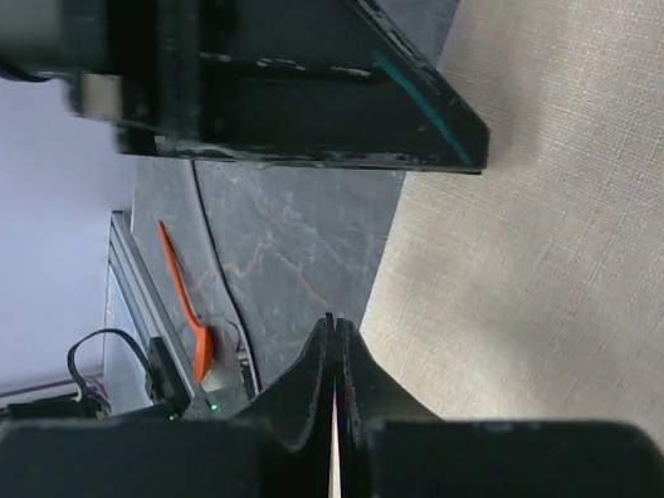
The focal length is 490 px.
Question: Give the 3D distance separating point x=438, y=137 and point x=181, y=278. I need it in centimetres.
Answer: 34.4cm

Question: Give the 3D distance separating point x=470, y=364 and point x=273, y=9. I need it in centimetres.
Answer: 13.4cm

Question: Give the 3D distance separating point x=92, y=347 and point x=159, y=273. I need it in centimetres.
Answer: 33.8cm

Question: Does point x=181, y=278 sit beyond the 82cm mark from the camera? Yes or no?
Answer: no

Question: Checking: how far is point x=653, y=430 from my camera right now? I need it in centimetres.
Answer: 13.0cm

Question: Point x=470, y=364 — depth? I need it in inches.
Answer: 7.1in

